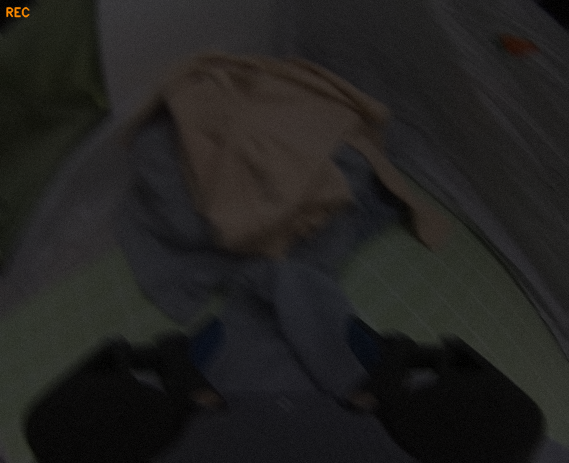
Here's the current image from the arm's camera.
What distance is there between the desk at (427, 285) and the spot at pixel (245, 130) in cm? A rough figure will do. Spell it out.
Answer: twenty-five centimetres
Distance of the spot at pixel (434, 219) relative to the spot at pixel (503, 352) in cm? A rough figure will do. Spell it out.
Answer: twenty-one centimetres
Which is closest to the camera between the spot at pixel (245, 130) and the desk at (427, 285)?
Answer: the spot at pixel (245, 130)
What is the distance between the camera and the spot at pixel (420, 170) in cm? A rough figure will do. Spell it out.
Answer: thirty-nine centimetres
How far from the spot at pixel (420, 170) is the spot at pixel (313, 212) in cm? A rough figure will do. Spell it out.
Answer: twenty-seven centimetres
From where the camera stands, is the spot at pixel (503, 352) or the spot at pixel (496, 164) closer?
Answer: the spot at pixel (503, 352)
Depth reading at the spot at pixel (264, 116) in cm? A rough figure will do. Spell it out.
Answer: twenty-four centimetres
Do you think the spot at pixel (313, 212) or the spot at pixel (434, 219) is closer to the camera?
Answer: the spot at pixel (313, 212)
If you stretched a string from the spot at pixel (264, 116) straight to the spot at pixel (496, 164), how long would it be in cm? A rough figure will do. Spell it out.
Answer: thirty-two centimetres
